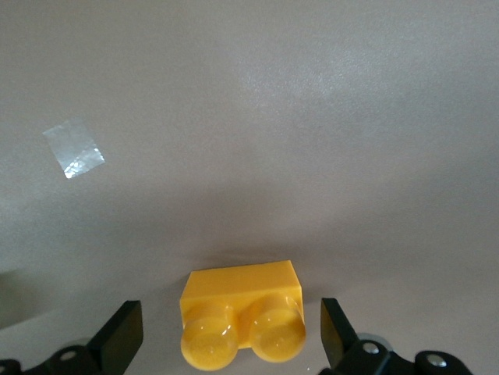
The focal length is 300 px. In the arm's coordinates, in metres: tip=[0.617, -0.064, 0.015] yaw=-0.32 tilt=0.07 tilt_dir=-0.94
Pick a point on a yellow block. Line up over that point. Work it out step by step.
Yellow block: pixel (243, 306)
Spot straight below the gripper: (232, 305)
Gap right in the image: about 0.006 m
Gap up in the image: about 0.004 m
Image right, in the arm's axes = (cos(yaw), sin(yaw)) = (cos(-0.32), sin(-0.32)) = (0.949, -0.315)
Image up, in the arm's axes = (-sin(yaw), cos(yaw)) = (0.315, 0.949)
Move = gap right * image right + gap up * image up = 0.006 * (0.949, -0.315) + 0.004 * (0.315, 0.949) = (0.007, 0.002) m
New position = tip + move = (0.617, -0.064) + (0.007, 0.002) = (0.624, -0.062) m
Length of the move = sqrt(0.007^2 + 0.002^2) = 0.007 m
Already lined up (within 0.02 m)? 0.007 < 0.02, so yes
